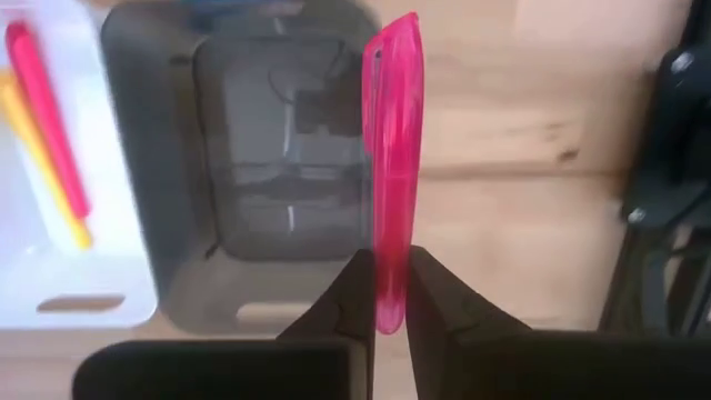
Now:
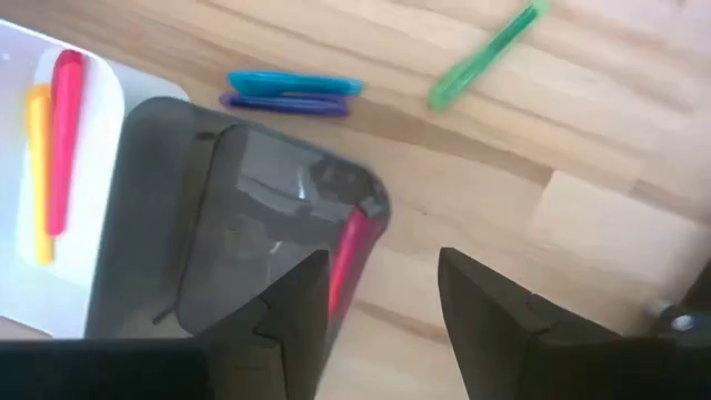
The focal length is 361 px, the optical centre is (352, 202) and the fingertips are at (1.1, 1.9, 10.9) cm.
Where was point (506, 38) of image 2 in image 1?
out of view
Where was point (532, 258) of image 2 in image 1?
[528, 64]
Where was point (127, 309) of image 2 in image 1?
[179, 253]
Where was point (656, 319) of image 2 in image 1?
[655, 72]
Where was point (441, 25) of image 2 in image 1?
out of view
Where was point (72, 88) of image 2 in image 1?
[33, 61]
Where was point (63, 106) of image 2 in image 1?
[33, 81]
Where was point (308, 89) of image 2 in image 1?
out of view
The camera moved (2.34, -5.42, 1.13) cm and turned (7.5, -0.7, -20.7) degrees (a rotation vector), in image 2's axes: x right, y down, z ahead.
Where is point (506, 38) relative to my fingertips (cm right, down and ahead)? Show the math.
Same point in image 1: out of view, so can't triangulate
Depth by eye ≈ 22.6 cm
Right of the camera = (x − centre x) × depth ÷ focal length = (506 − 352) × 22.6 ÷ 361 = 9.6 cm
Down from the camera = (y − centre y) × depth ÷ focal length = (38 − 202) × 22.6 ÷ 361 = -10.3 cm
Offset = (right, down, depth) − fingertips = (9.6, -10.3, 22.6) − (1.1, 1.9, 10.9) = (8.5, -12.2, 11.7) cm
Would closing now pinch that exact spot? no
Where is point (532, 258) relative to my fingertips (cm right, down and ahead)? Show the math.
Same point in image 1: (528, 64)
Lens distortion: small
With the camera's turn undone = (528, 64) rotated by (-7.5, 0.7, 20.7) degrees = (557, 183)
Parallax in y = 183 − 258 = -75 px
Pixels from centre = 183 − 202 = -19 px
Depth = (focal length × move down − pixels from centre × move ahead) ÷ parallax = (361 × (-5.42) − (-19) × 1.13) ÷ (-75) = (-1956.62 − (-21.47)) ÷ (-75) = -1935.15 ÷ (-75) = 25.8 cm
Right of the camera = (x − centre x) × depth ÷ focal length = (532 − 352) × 25.8 ÷ 361 = 12.9 cm
Down from the camera = (y − centre y) × depth ÷ focal length = (258 − 202) × 25.8 ÷ 361 = 4.0 cm
Offset = (right, down, depth) − fingertips = (12.9, 4.0, 25.8) − (1.1, 1.9, 10.9) = (11.8, 2.1, 14.9) cm
Would closing now pinch that exact spot? no
